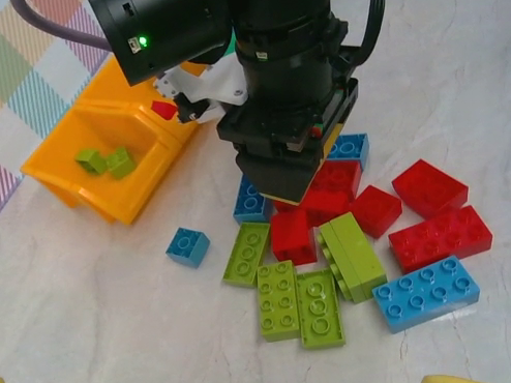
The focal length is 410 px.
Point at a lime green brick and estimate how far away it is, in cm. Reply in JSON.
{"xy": [278, 300], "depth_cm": 33.3}
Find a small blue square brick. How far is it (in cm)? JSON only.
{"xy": [352, 147], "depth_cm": 37.9}
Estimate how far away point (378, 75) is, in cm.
44.2
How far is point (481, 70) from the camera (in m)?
0.386
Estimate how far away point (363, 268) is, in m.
0.305
